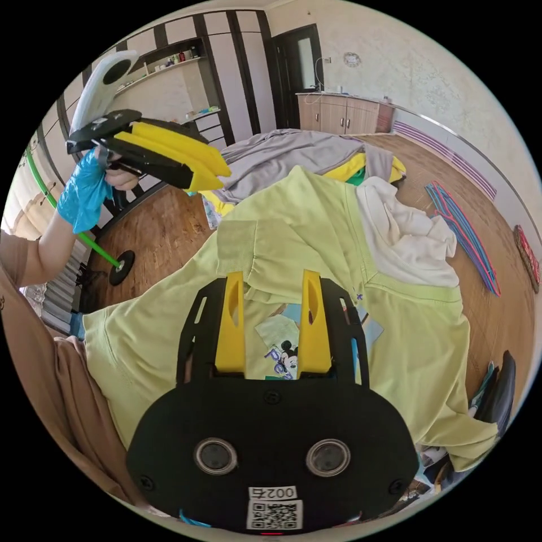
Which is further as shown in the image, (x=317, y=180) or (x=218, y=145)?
(x=218, y=145)

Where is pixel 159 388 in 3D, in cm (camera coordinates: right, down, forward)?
(-19.1, 19.4, 18.1)

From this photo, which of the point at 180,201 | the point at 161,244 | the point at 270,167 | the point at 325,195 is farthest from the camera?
the point at 180,201

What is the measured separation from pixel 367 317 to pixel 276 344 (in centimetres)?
17.0

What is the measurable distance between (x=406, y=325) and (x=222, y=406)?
331 millimetres

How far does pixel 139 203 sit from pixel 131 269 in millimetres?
1833

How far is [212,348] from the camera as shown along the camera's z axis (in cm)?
6.4

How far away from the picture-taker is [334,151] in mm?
523

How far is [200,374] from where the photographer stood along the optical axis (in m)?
0.053

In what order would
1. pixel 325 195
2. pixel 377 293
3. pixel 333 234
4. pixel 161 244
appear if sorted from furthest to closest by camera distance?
pixel 161 244
pixel 325 195
pixel 333 234
pixel 377 293

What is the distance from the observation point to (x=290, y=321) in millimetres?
268

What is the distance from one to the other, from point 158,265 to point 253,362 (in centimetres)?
156.3

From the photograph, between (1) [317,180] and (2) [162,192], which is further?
(2) [162,192]

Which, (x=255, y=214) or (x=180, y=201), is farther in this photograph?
(x=180, y=201)

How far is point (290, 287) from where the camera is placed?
29.0cm

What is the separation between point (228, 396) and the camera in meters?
0.043

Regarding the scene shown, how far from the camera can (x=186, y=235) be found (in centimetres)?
146.6

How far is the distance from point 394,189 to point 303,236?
0.375 m

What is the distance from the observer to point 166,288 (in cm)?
27.8

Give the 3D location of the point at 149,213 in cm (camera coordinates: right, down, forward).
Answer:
(-196.7, -96.1, 195.1)

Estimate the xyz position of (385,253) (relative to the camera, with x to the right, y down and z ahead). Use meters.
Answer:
(0.249, -0.043, 0.292)

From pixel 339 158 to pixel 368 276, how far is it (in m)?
0.434

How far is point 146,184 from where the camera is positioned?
7.027ft
